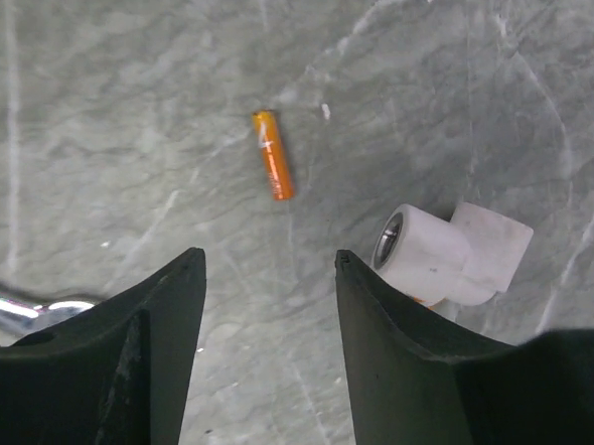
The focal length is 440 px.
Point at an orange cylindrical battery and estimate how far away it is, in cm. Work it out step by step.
Location: (275, 160)
Opposite edges: (261, 111), (285, 198)
Span in the image = sqrt((285 - 261)**2 + (198 - 111)**2) = 90 px
Actual span ~ 4.3 cm
Distance = focal length * actual span / span in the image = 440 * 4.3 / 90 = 21.0 cm
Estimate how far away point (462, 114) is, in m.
0.210
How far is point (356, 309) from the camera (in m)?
0.099
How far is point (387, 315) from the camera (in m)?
0.085
